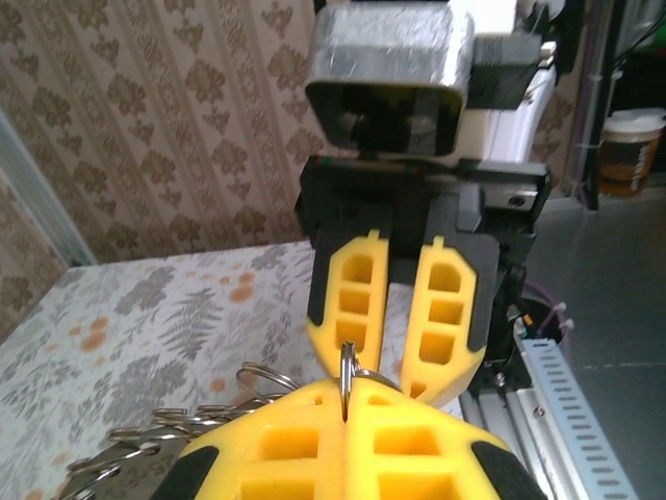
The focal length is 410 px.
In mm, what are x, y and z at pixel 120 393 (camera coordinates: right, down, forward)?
(-292, 192, 541)

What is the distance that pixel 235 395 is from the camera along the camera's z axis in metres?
0.51

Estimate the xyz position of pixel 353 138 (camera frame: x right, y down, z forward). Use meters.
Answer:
(0.006, -0.039, 0.139)

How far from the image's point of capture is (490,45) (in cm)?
9.8

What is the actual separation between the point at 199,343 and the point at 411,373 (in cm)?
52.4

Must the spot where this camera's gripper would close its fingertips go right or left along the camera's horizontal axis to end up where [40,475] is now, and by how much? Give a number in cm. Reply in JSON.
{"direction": "left", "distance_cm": 34.3}

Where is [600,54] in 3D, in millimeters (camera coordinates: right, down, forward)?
(390, -289, 592)

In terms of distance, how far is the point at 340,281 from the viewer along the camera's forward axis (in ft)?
0.47

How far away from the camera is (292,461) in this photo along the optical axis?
61 millimetres

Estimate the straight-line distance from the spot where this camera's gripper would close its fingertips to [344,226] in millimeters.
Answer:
72

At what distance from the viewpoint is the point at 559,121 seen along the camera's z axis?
685 millimetres

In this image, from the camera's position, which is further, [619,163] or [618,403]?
[619,163]

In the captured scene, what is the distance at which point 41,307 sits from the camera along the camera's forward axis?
0.73 meters

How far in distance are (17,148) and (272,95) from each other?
19.20 inches

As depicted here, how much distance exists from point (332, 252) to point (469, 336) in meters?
0.06

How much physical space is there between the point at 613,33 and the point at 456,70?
660mm

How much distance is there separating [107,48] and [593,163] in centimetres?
82.5

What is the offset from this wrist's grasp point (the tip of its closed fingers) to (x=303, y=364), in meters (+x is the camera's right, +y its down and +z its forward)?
(-0.046, 0.115, 0.441)

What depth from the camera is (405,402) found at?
7.8 cm

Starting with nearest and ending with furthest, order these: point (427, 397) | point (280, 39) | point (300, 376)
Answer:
point (427, 397) < point (300, 376) < point (280, 39)

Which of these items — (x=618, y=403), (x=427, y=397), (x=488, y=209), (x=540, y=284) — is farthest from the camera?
(x=540, y=284)

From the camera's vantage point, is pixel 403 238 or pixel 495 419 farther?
pixel 495 419

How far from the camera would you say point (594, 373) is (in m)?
0.46

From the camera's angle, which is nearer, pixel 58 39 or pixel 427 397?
pixel 427 397

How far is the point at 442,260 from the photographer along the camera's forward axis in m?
0.14

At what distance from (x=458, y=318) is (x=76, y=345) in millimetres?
682

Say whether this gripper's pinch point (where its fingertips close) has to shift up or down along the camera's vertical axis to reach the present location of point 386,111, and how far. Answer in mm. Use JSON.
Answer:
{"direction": "up", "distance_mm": 74}
